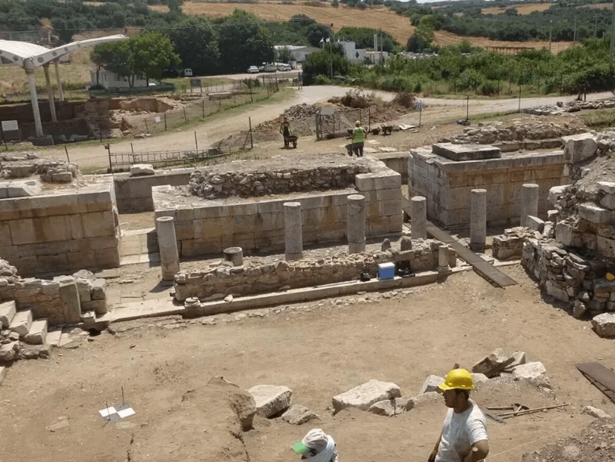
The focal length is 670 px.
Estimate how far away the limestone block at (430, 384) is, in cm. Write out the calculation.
Edges: (418, 394), (443, 377)
Actual size ≈ 42.0 cm
Size in the image = sqrt((443 - 418)^2 + (394 - 377)^2) = 30 px
Depth = focal length * actual size / size in the image = 670 * 42.0 / 30 = 938.0 cm
